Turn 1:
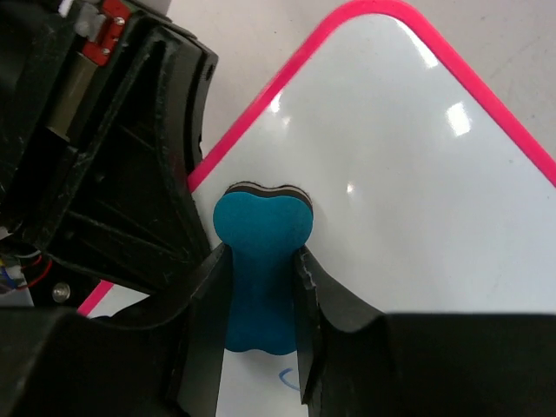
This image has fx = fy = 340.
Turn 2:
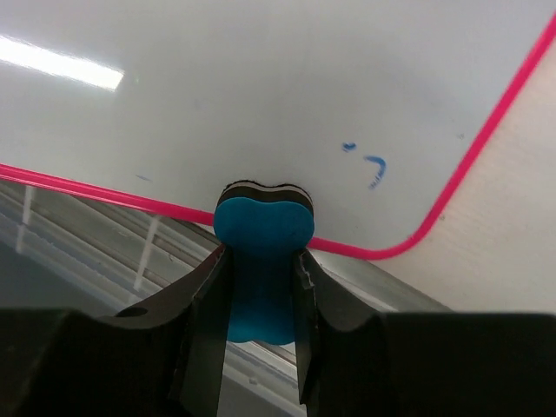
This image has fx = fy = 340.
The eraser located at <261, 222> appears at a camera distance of 0.13 m.
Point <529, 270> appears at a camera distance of 0.16 m.
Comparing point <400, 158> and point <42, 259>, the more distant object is point <42, 259>.
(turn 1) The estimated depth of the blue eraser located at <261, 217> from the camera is 0.13 m.
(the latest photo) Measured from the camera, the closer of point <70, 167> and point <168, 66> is point <168, 66>.
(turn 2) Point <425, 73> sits 0.15 m from the camera.
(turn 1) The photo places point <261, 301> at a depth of 0.14 m.
